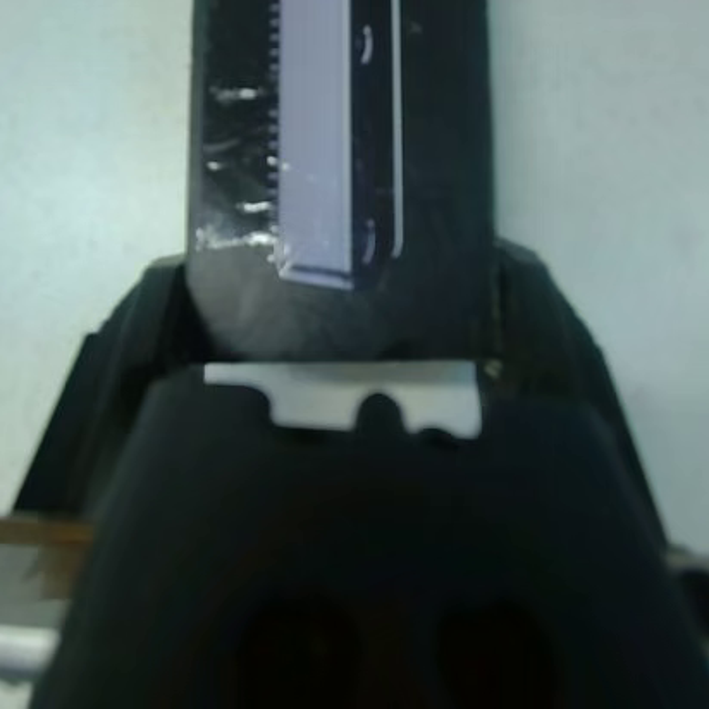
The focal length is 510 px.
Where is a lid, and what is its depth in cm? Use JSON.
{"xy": [334, 90], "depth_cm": 10.0}
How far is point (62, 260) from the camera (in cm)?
12.8
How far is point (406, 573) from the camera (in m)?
0.043
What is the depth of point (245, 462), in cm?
5.1
